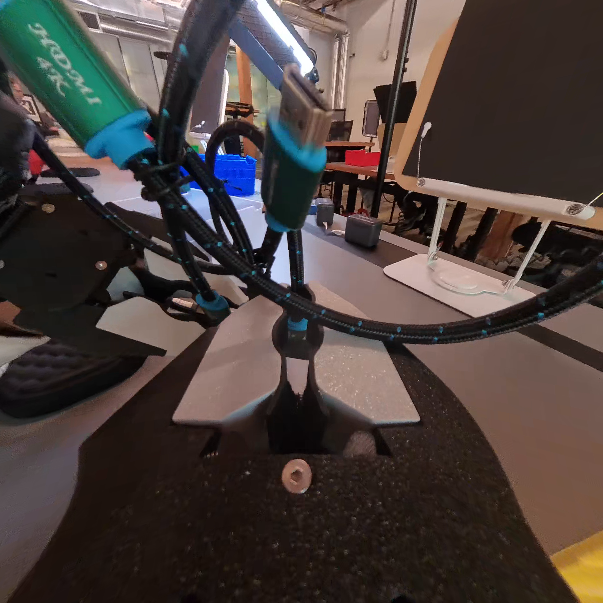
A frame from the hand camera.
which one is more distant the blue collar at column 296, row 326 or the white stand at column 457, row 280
white stand

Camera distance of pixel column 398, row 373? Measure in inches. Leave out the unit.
3.1

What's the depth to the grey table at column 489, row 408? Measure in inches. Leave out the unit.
10.0

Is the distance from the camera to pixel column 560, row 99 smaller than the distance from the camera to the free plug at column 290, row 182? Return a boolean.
False

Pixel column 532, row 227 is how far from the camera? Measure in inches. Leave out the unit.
62.1

